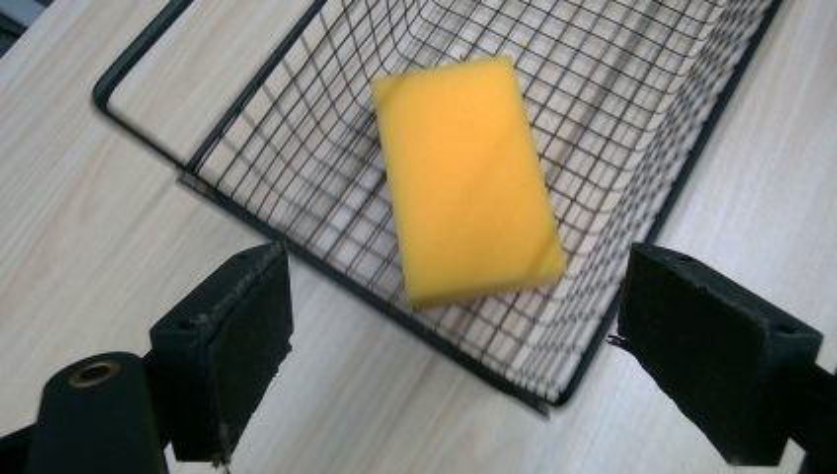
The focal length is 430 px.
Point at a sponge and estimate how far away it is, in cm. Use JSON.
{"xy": [464, 178], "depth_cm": 18.5}
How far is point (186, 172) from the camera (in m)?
0.15
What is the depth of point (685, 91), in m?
0.22
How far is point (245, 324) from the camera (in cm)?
7.3
